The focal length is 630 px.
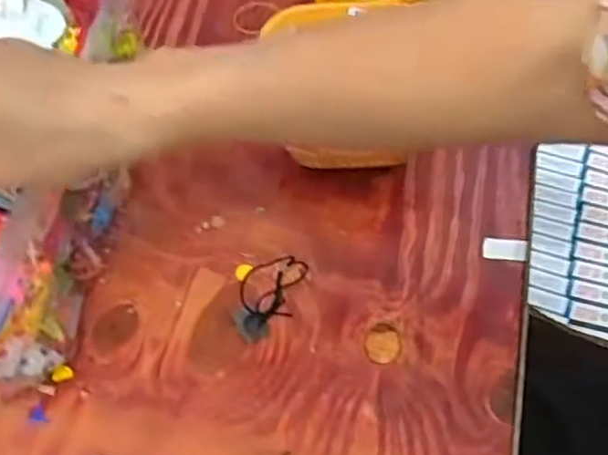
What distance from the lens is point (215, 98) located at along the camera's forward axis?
1.046 feet

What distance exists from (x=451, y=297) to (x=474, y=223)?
61 mm

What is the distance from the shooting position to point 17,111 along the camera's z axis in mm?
310

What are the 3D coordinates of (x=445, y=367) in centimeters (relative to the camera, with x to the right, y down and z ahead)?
(9.7, 9.6, 41.4)

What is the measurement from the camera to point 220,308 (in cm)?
45.7

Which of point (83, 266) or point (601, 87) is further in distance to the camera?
point (83, 266)

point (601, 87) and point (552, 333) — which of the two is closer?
point (601, 87)

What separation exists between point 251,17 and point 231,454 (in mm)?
397

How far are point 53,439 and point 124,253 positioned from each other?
0.478 ft

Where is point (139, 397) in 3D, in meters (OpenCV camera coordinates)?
(-0.110, 0.117, 0.429)

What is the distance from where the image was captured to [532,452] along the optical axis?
0.479m

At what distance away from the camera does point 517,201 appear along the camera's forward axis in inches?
18.79

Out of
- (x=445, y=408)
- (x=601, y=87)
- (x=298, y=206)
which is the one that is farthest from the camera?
(x=298, y=206)

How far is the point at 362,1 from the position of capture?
0.514 meters

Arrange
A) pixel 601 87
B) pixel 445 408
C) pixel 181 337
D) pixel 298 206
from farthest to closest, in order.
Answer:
1. pixel 298 206
2. pixel 181 337
3. pixel 445 408
4. pixel 601 87

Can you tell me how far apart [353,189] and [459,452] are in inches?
8.52

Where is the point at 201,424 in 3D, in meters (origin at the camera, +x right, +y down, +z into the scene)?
(-0.068, 0.134, 0.417)

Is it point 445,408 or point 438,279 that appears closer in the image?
point 445,408

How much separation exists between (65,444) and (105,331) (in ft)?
0.272

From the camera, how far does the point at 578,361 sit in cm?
51.2

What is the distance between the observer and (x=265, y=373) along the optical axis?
0.432 meters

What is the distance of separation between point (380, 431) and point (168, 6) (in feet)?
1.514

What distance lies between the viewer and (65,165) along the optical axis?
0.323 metres
